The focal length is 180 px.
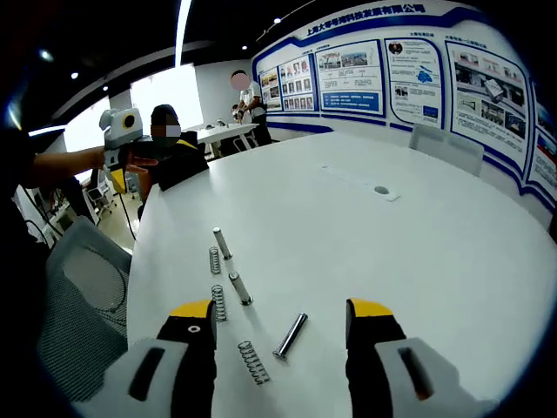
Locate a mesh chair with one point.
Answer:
(87, 287)

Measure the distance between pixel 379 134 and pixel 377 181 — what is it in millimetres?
2016

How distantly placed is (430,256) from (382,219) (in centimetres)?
12.4

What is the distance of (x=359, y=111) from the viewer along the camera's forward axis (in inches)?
79.90

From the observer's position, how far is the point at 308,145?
0.83m

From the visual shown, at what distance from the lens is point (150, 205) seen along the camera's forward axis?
0.52 m

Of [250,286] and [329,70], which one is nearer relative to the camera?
[250,286]

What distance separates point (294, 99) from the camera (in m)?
3.04

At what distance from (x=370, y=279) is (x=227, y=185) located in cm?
46.2

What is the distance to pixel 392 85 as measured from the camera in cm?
140.8

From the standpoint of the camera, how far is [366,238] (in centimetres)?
28.6

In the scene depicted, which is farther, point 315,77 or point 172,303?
point 315,77

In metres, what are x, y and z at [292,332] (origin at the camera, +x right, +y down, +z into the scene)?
(0.012, 0.125, 0.169)

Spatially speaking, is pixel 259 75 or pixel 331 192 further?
pixel 259 75

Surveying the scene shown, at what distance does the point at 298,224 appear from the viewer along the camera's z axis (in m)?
0.34

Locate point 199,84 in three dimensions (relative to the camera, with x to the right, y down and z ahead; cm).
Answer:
(-202.7, -325.0, 334.8)

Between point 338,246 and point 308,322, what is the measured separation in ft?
0.44

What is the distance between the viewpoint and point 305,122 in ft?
10.18
